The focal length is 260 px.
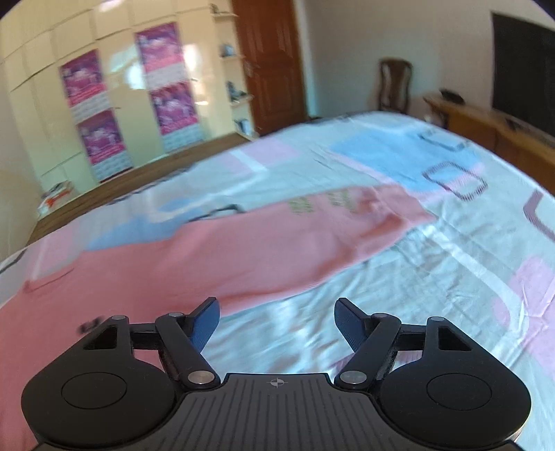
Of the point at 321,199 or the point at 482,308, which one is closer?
the point at 482,308

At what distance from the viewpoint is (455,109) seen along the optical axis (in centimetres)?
123.8

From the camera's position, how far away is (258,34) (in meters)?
2.382

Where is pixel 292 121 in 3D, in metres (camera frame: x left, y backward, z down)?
(-0.222, -3.281, -1.619)

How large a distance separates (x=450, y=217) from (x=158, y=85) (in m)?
2.504

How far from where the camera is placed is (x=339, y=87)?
2674 millimetres

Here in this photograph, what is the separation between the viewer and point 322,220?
35.7 cm

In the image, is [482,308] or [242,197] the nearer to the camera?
[482,308]

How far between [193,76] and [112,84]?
0.787m

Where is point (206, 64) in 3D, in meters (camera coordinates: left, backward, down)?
(0.668, -2.000, -1.693)

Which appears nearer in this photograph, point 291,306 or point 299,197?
point 291,306

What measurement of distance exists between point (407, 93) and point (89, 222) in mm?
2462

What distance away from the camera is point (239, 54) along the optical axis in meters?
2.371

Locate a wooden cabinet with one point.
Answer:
(493, 125)

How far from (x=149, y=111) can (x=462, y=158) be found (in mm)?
2455

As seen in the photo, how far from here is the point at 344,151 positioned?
0.515 meters

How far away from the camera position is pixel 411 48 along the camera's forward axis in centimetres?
154.6

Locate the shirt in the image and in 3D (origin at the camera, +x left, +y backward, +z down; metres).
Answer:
(194,257), at (0.111, -0.340, 0.023)

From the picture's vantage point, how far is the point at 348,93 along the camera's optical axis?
8.464ft
